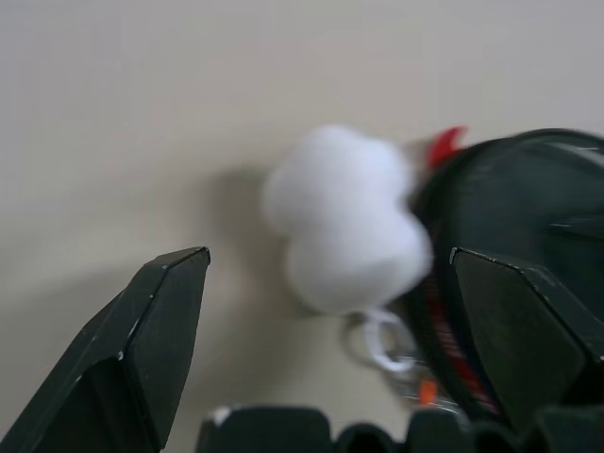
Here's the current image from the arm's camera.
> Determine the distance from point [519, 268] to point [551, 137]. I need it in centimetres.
13.2 cm
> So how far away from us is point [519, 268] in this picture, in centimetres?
7.9 cm
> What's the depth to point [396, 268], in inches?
5.0 in
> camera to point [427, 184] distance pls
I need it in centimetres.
16.7 cm
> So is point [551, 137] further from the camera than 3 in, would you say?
yes
